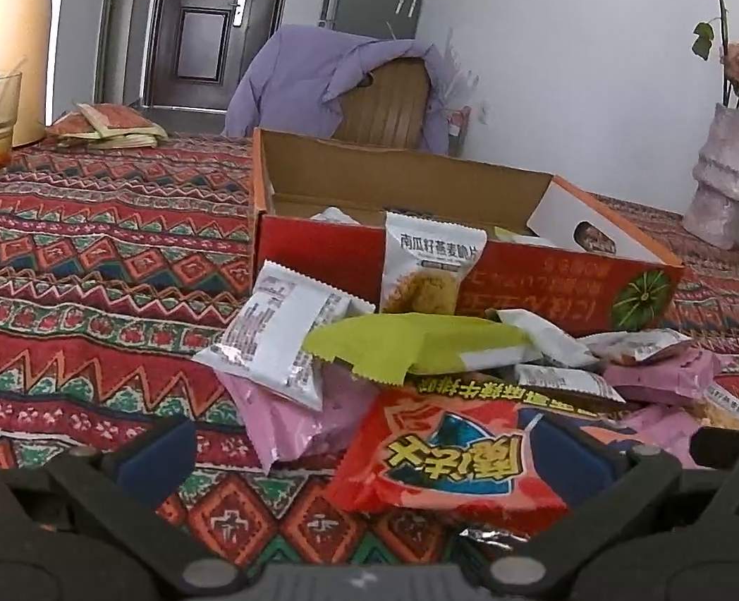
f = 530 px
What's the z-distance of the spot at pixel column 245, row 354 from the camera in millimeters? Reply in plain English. In this image, the depth of the spot at pixel column 245, row 354 is roughly 223 mm.
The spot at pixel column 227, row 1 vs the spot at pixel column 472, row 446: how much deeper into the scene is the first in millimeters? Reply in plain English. The spot at pixel column 227, row 1 sits deeper in the scene than the spot at pixel column 472, row 446, by 3822 mm.
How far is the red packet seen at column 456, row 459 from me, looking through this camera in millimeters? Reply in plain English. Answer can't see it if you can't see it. Judging by eye, the red packet seen at column 456, row 459 is 197 mm from the camera.
